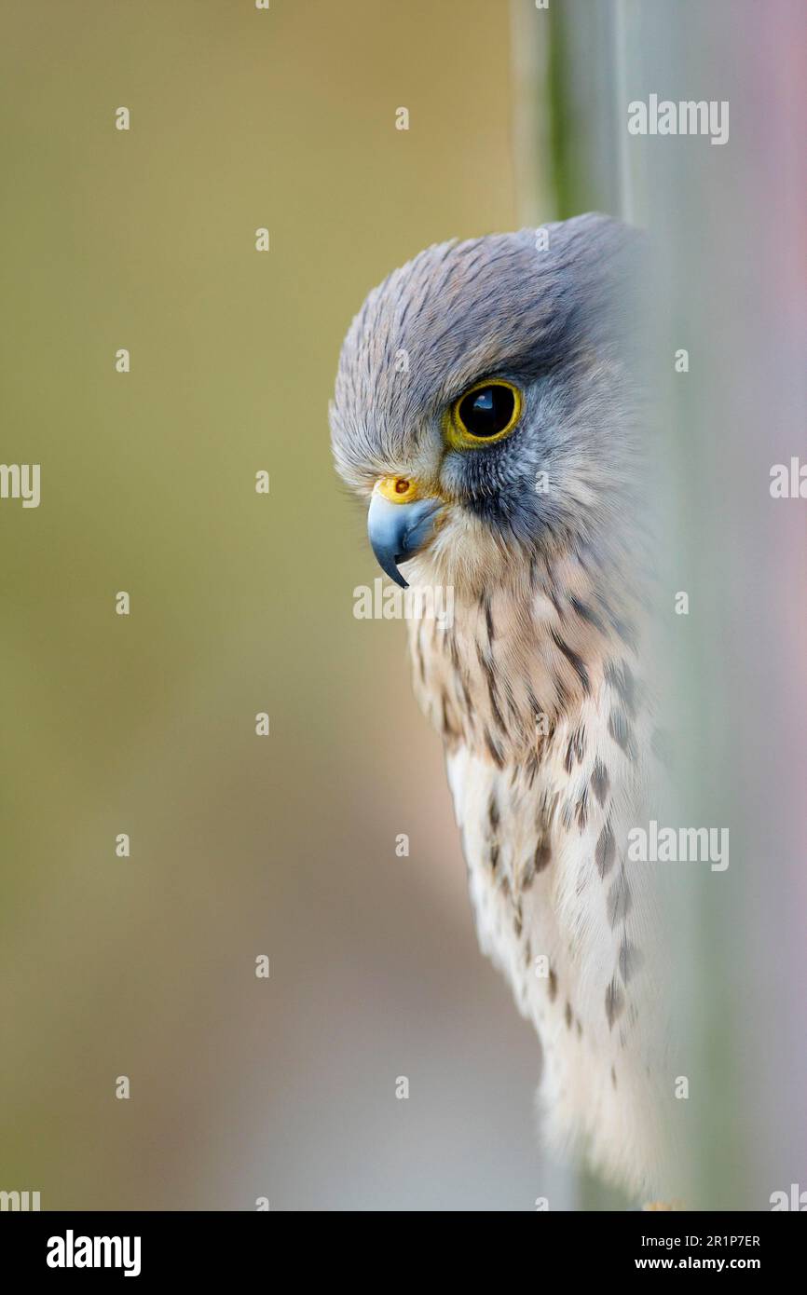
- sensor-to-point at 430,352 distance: 0.225m.
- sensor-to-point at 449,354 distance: 0.224m.
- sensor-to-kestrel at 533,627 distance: 0.241m.
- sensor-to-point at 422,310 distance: 0.227m.
